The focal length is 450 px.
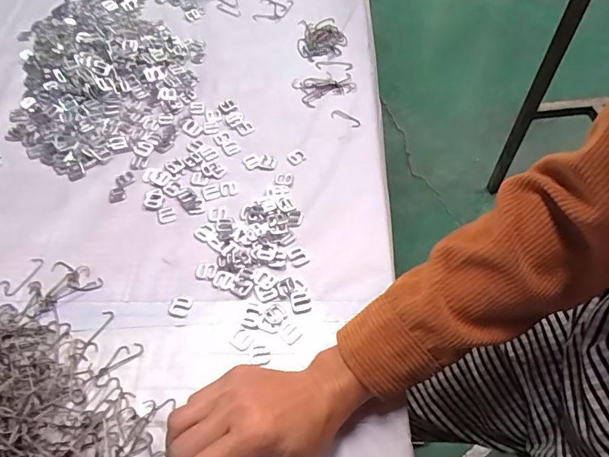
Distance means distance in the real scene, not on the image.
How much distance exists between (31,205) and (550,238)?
0.481 m

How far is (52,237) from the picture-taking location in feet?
1.501

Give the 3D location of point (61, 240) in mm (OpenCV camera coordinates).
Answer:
(-229, 12, 456)

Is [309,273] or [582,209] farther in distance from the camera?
[309,273]

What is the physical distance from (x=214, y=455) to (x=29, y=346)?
215 mm

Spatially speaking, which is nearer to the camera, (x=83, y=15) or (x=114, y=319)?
(x=114, y=319)

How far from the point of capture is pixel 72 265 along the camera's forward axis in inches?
17.23

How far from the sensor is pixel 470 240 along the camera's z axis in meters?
0.324

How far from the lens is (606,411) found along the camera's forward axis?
0.325 m

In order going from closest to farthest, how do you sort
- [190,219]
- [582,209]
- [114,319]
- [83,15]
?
[582,209] < [114,319] < [190,219] < [83,15]

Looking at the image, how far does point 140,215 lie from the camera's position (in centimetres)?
46.9

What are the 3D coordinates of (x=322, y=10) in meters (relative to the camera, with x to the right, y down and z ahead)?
(0.029, -0.311, 0.661)

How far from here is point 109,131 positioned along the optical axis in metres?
0.538

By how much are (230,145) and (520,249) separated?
333 mm

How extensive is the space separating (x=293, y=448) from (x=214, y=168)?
307 millimetres

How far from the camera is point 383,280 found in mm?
404

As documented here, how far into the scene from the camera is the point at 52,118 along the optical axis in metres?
0.548

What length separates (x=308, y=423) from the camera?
0.293 meters

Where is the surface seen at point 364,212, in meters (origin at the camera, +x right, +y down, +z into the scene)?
(0.062, -0.016, 0.455)

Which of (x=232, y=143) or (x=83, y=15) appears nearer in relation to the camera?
(x=232, y=143)

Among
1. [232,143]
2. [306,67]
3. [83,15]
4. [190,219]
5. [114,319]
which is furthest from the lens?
[83,15]

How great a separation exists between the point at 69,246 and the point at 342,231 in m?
0.259

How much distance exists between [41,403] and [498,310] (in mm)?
352
